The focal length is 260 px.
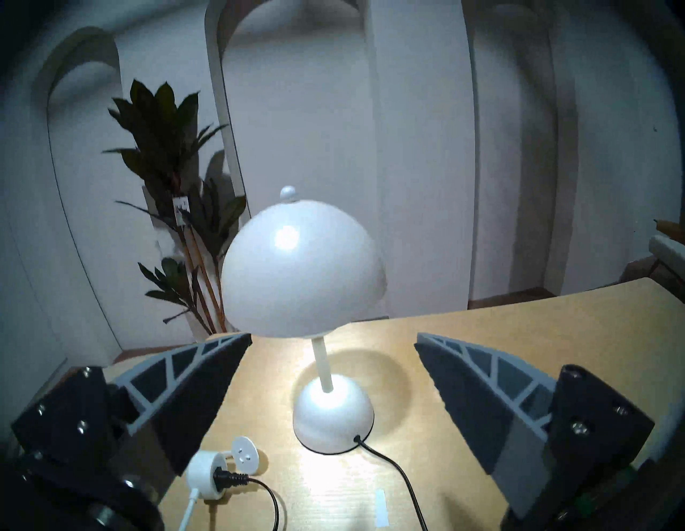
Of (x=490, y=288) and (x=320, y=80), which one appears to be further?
(x=490, y=288)

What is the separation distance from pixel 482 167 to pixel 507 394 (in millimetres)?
1948

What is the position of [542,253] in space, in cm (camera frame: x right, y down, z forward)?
(164.9, -8.3, 192.7)

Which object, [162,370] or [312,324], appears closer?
[162,370]

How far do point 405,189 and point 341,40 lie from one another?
922 millimetres

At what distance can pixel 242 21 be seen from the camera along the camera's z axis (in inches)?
47.61

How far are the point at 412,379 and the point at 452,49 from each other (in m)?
1.612

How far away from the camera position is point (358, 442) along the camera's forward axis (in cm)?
32.0

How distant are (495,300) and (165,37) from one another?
2.782 metres

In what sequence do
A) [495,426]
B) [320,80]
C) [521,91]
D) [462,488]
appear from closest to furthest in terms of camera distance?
[495,426]
[462,488]
[320,80]
[521,91]

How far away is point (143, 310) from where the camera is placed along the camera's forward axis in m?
1.818

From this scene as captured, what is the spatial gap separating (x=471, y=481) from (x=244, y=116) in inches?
68.29

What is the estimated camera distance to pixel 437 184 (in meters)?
1.452

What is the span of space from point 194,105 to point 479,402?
4.297 ft

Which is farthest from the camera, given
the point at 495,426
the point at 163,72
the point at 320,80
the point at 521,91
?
the point at 521,91

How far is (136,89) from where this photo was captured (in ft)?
2.658

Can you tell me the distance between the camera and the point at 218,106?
4.056ft

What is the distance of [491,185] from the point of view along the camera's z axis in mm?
1698

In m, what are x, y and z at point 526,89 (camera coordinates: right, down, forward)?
(1.283, -1.192, 1.485)

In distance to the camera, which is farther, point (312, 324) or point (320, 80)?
point (320, 80)

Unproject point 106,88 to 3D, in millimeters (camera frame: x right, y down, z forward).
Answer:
(-1451, -1094, 1228)

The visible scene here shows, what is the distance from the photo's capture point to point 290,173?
154.1cm

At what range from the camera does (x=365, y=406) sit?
35.1 centimetres
